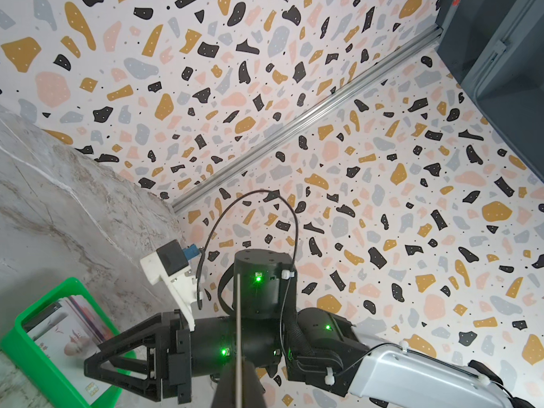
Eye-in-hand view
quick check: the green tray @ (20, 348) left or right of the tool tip Confirmed: left.
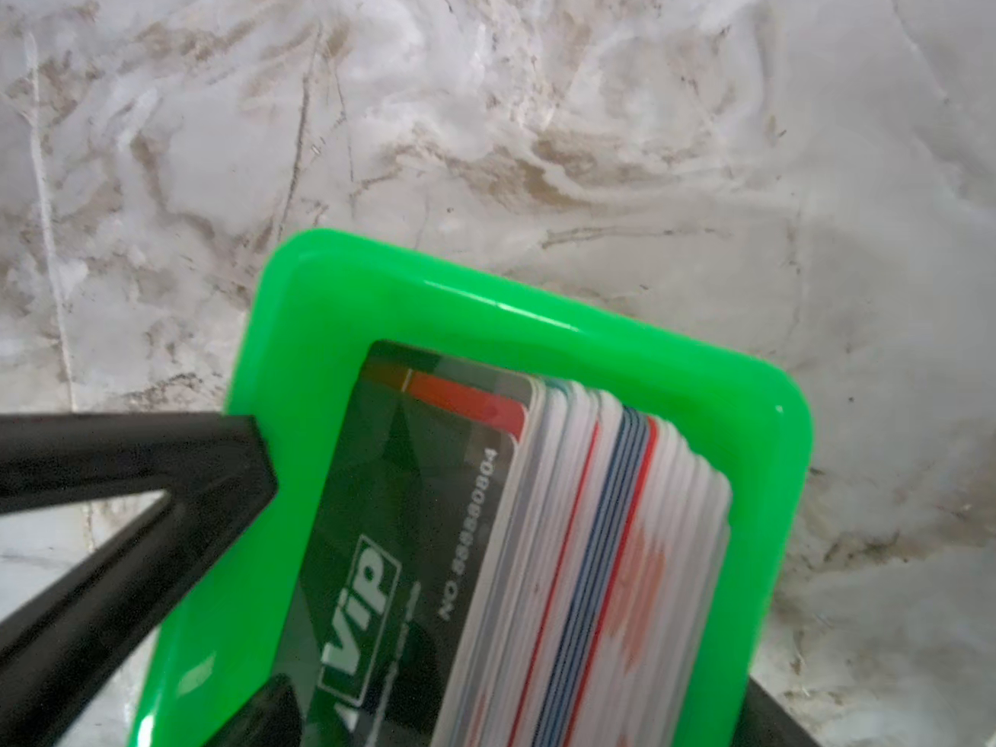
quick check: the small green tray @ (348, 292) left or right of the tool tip Confirmed: left.
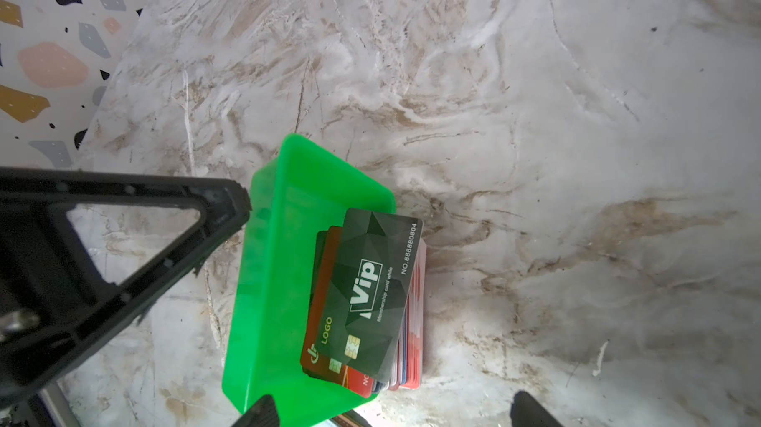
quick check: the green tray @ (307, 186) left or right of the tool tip Confirmed: left.
